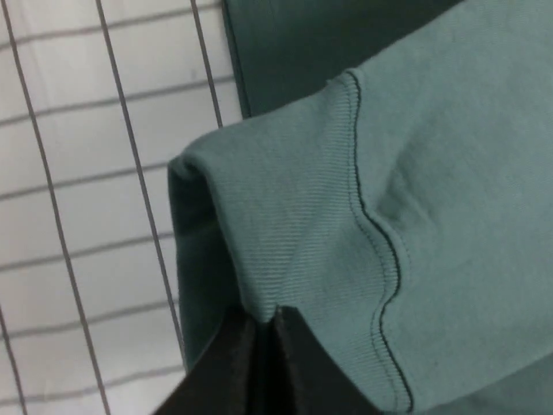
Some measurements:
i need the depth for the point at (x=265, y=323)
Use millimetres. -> 110 mm, roughly.
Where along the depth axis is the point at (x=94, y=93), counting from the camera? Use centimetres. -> The camera is 27.2 cm from the point at (x=94, y=93).
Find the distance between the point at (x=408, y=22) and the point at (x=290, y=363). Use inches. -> Just about 8.9 in.
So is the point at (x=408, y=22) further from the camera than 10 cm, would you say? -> Yes
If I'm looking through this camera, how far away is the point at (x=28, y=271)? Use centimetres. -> Around 28.0 cm.
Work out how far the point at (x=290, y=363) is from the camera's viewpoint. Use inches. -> 3.5 in from the camera.
